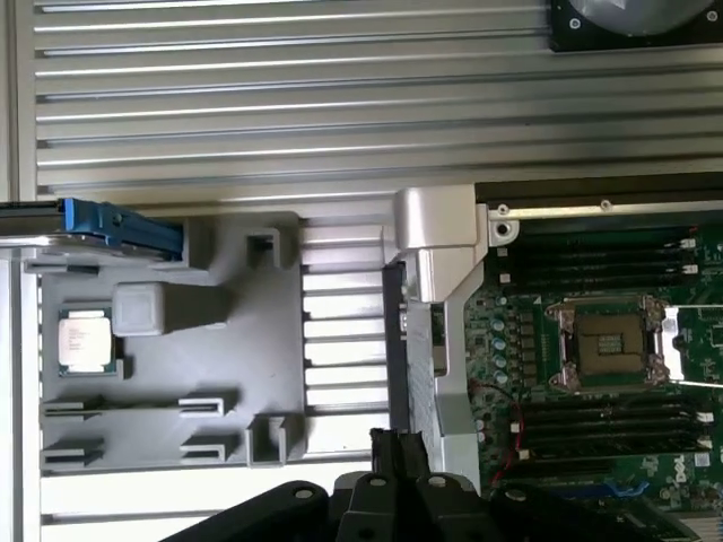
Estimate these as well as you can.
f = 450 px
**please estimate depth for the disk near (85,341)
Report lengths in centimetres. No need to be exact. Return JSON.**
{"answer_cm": 35}

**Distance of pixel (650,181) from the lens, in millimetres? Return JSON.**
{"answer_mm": 211}

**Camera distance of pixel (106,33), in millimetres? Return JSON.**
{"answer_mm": 389}

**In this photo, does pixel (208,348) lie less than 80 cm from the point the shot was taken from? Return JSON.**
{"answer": true}

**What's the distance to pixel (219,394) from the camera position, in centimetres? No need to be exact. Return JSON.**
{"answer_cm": 36}

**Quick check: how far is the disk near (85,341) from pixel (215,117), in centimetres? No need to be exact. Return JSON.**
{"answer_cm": 22}

